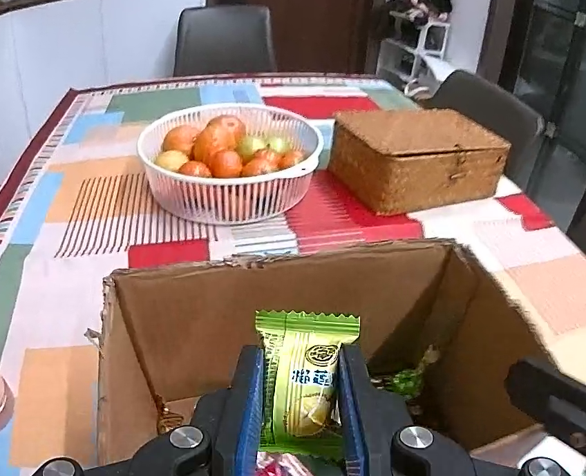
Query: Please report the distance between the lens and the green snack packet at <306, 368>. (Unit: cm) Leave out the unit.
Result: 11.2
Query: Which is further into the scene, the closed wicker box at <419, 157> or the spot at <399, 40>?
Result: spot at <399, 40>
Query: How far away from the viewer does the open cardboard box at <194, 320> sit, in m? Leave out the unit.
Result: 0.266
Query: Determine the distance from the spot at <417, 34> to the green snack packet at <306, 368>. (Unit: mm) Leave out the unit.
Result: 2232
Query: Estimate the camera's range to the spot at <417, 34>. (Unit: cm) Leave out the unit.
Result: 195.2
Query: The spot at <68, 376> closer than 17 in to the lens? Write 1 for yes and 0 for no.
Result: 1
